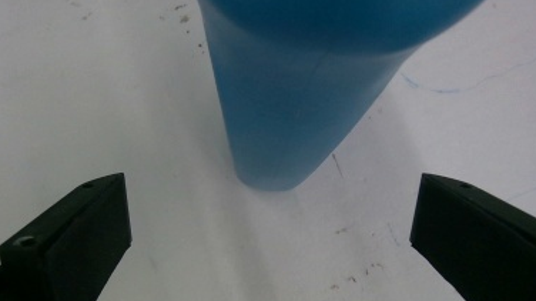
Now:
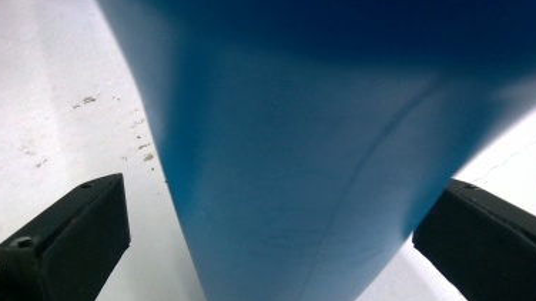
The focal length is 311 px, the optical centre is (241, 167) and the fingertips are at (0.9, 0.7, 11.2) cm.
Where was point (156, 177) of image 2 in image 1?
[190, 40]
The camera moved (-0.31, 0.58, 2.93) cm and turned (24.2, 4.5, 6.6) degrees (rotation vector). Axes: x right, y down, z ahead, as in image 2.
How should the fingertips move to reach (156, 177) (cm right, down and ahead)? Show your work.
Same point in image 1: (190, 40)
Lens distortion: small
With the camera's turn undone = (190, 40) rotated by (-24.2, -4.5, -6.6) degrees = (163, 184)
Disparity in x = 163 − 156 = 7 px, too small to triangulate
Depth ≈ 19.0 cm
Right of the camera = (x − centre x) × depth ÷ focal length = (156 − 241) × 19.0 ÷ 311 = -5.2 cm
Down from the camera = (y − centre y) × depth ÷ focal length = (177 − 167) × 19.0 ÷ 311 = 0.6 cm
Offset = (right, down, depth) − fingertips = (-5.2, 0.6, 19.0) − (0.9, 0.7, 11.2) = (-6.1, -0.1, 7.8) cm
If I closed now, would that point be between the fingertips? no
